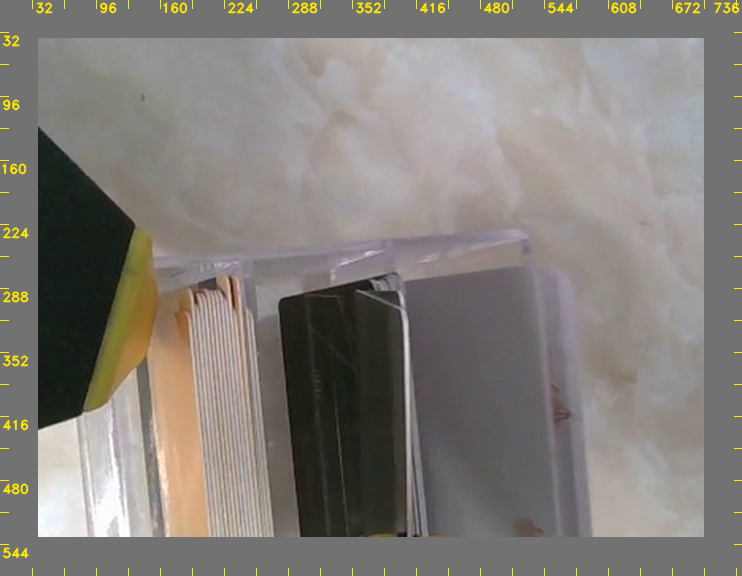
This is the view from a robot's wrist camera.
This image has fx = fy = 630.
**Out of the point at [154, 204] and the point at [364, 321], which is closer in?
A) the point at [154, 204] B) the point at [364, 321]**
B

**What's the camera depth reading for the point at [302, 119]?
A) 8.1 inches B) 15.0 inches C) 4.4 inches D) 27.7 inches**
A

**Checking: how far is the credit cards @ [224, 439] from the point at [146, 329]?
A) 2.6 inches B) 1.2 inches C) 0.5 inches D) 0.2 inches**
B

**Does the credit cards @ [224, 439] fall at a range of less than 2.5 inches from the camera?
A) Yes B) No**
B

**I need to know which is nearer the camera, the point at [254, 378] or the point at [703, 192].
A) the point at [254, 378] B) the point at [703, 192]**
A

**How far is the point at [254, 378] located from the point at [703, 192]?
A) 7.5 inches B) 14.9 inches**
A

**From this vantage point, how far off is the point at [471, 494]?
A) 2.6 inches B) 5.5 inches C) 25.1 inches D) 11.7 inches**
B

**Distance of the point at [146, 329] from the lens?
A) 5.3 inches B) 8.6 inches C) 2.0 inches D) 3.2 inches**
A

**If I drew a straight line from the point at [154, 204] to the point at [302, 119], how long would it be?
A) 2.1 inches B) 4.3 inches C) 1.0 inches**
A

